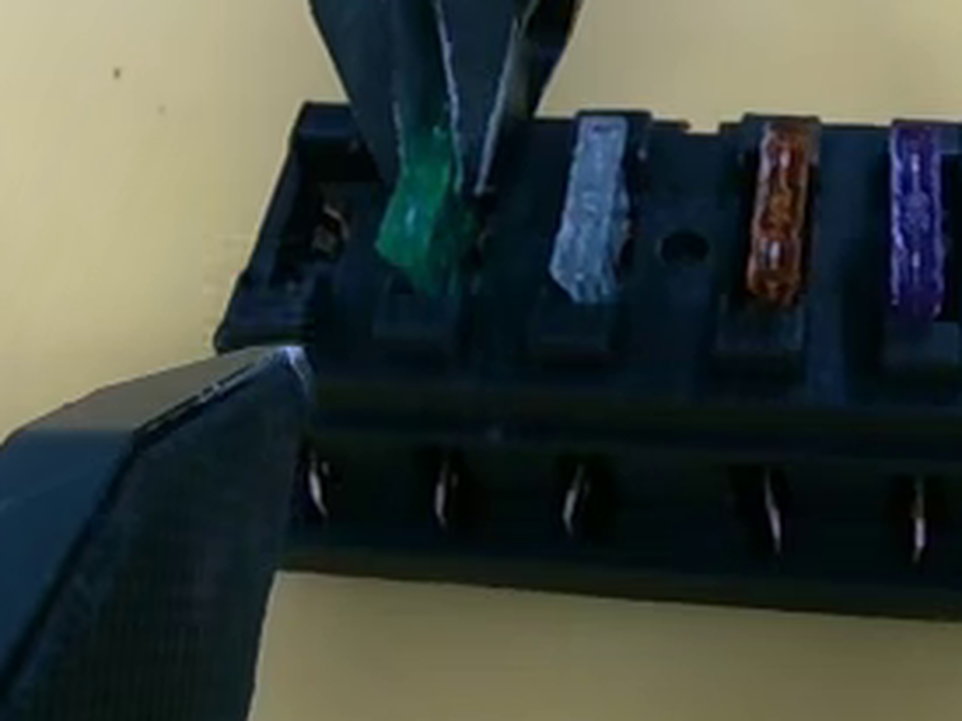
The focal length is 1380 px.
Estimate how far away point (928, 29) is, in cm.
18.7
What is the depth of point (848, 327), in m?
0.129
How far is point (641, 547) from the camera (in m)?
0.139
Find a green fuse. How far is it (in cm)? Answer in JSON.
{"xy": [428, 222], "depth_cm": 13.0}
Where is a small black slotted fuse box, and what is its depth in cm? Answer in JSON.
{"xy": [872, 369], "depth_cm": 12.6}
